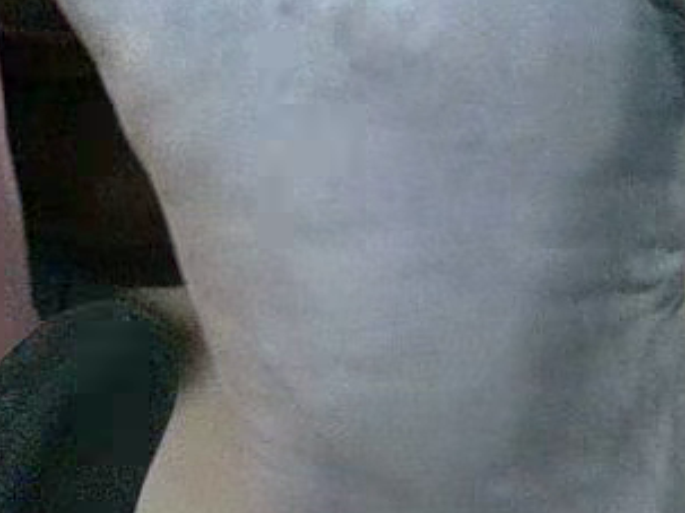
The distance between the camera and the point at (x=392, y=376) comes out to 15 in.
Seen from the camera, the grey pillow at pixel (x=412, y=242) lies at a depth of 14 in.
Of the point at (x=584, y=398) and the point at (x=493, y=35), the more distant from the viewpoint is the point at (x=584, y=398).
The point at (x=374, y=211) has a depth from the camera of 14 in.
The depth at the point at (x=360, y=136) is 13 in.
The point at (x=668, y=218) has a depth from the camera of 14 in.
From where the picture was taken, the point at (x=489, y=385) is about 14 in away.
